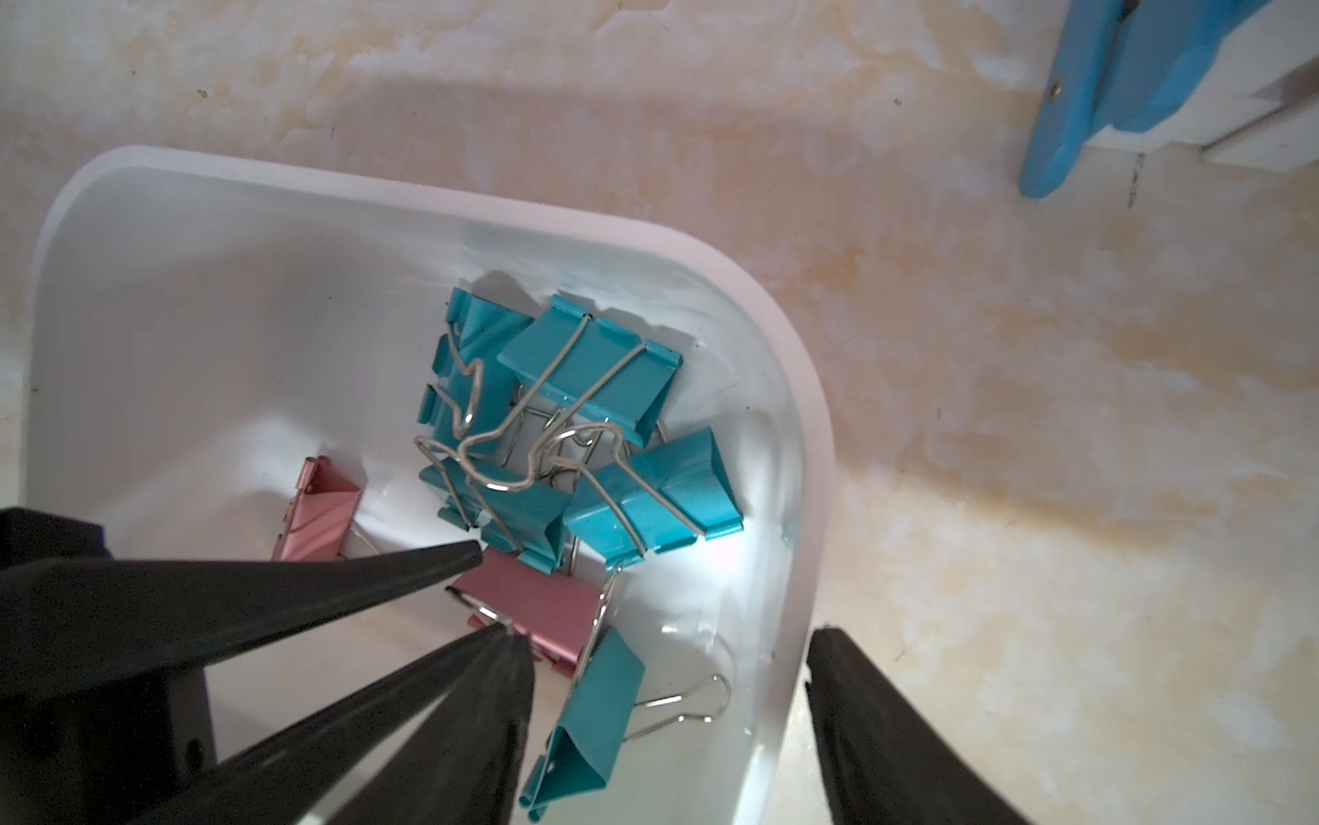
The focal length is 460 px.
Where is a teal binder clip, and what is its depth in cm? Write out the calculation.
Position in the image: (464, 405)
Endpoints: (454, 446), (494, 303)
Apparent size = √((494 − 454)² + (446 − 303)²) = 148 px
Actual size ≈ 5.3 cm
Distance from the camera = focal length × actual size / apparent size = 460 × 5.3 / 148 = 16.5 cm
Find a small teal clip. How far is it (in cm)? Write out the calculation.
Position in the image: (598, 348)
Endpoints: (523, 330), (663, 402)
Apparent size = √((663 − 523)² + (402 − 330)²) = 157 px
Actual size ≈ 5.5 cm
Distance from the camera = focal length × actual size / apparent size = 460 × 5.5 / 157 = 16.1 cm
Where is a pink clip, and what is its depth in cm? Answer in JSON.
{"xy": [318, 517], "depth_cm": 19.7}
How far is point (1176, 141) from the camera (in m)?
0.130
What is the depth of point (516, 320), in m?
0.176
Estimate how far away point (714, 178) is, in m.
0.165
